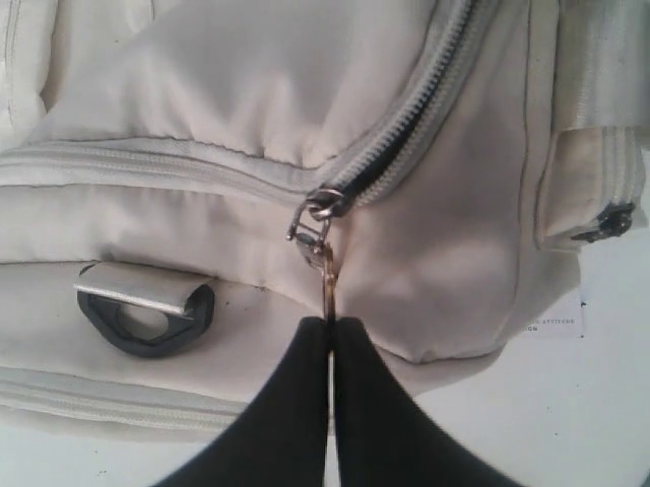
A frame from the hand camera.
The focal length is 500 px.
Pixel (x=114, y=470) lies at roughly 379 millimetres from the camera.
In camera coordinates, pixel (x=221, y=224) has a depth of 168 millimetres.
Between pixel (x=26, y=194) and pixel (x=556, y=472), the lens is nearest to pixel (x=26, y=194).
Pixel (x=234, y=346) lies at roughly 165 millimetres from the camera.
